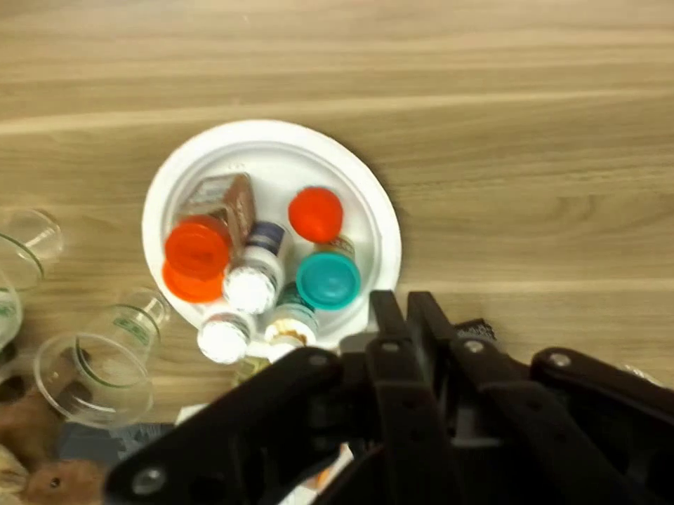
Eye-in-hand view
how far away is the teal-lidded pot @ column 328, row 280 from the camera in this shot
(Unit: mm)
Around 403 mm.

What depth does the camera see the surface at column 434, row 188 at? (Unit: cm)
Its depth is about 42.3 cm.

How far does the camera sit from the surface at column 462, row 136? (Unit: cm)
Somewhere near 40.2 cm.

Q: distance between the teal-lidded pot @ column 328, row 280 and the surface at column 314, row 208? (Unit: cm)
About 5.8 cm, straight-line.

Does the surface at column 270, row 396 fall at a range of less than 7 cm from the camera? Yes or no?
no

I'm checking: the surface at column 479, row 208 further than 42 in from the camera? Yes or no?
no

